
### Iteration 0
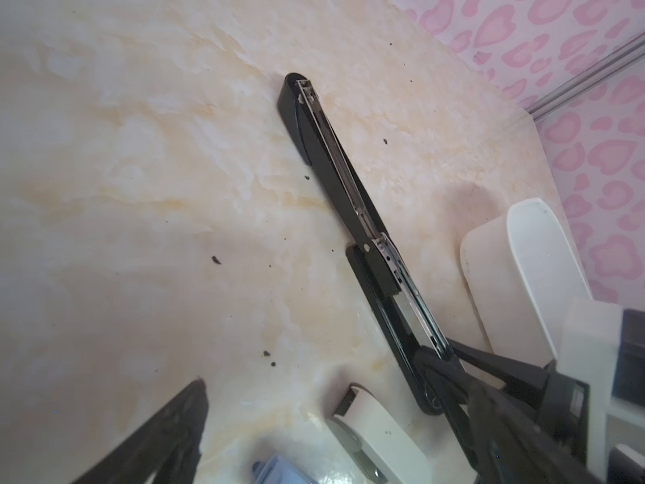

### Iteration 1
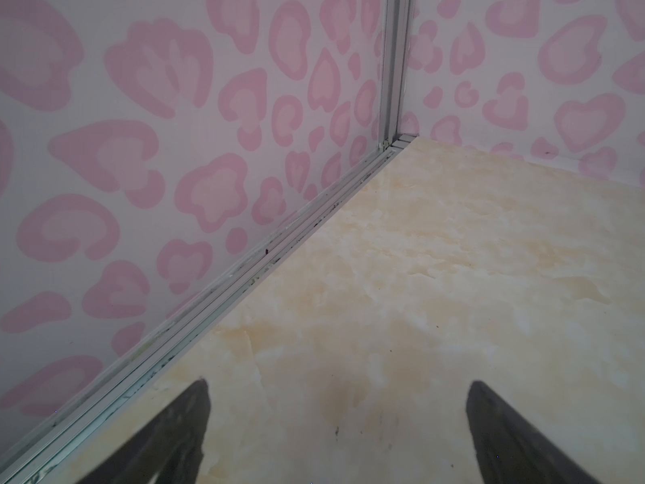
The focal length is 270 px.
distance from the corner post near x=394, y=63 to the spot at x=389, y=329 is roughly 43.1 centimetres
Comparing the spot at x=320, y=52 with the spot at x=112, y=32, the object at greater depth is the spot at x=320, y=52.
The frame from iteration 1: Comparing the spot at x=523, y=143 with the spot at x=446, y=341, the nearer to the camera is the spot at x=446, y=341.
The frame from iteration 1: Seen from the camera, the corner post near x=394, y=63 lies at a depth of 46.1 centimetres.
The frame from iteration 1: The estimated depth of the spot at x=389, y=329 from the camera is 23.6 centimetres.
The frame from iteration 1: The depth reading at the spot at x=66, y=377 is 25.8 centimetres.
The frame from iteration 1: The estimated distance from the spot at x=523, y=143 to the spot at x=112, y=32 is 53.0 centimetres.
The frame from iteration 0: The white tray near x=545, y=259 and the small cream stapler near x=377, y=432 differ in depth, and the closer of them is the small cream stapler.
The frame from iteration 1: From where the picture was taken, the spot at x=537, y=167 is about 39.1 centimetres away.
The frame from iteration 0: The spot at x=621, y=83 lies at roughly 55.9 centimetres from the camera.
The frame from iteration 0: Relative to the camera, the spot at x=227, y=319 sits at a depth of 16.8 centimetres.
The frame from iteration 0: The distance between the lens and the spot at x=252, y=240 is 19.0 centimetres.
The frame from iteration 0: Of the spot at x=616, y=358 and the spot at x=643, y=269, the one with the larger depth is the spot at x=643, y=269.
